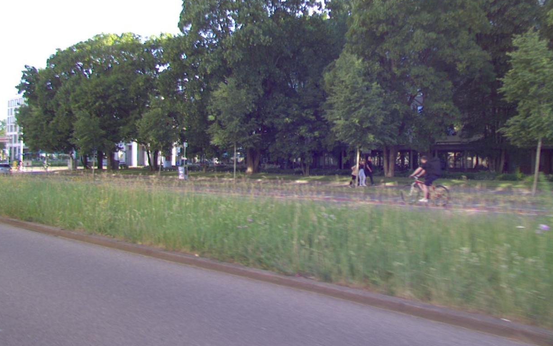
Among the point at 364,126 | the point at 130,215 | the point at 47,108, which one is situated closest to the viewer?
the point at 130,215

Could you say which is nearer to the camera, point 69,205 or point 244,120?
point 69,205

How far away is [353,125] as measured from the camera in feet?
75.6

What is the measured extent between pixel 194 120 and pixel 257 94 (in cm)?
547

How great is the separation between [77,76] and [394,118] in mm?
40806

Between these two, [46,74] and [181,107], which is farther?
[46,74]

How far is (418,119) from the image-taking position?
91.2ft

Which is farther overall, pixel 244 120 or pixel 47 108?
pixel 47 108

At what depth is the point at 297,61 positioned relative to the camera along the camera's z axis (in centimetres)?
4565

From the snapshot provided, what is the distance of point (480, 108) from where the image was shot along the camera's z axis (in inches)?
1633

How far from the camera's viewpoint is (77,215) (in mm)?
9640

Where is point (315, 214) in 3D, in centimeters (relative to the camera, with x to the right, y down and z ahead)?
(67, 66, 751)

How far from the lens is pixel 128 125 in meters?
49.6

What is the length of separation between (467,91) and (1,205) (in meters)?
47.3

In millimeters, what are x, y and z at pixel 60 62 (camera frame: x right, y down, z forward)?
(-23763, -11861, 50642)

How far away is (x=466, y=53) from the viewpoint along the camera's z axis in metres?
26.9

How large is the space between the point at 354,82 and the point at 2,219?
17.4 meters

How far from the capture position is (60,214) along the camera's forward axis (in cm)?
965

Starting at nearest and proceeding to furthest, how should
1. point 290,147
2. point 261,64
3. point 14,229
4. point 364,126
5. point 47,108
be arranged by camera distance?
1. point 14,229
2. point 364,126
3. point 290,147
4. point 261,64
5. point 47,108

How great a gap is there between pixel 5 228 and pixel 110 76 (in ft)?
145

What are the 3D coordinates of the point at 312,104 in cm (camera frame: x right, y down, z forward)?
(281, -518, 3496)

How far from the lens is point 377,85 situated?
2737cm

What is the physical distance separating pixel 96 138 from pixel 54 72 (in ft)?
46.6
